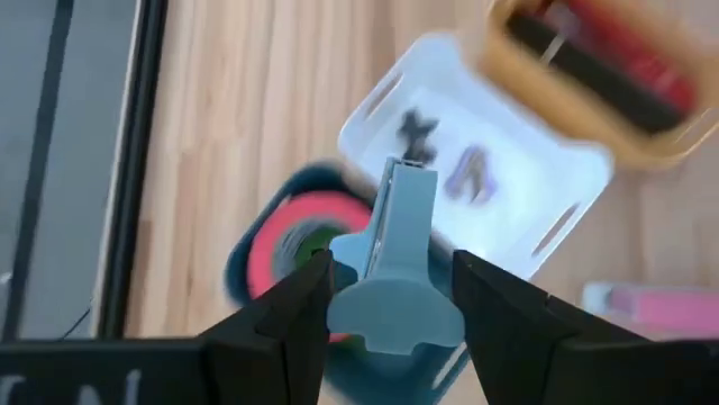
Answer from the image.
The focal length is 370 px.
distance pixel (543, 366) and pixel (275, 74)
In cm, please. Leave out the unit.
40.9
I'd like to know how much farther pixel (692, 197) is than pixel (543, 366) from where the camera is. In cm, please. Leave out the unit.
29.2
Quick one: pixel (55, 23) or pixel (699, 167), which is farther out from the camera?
pixel (55, 23)
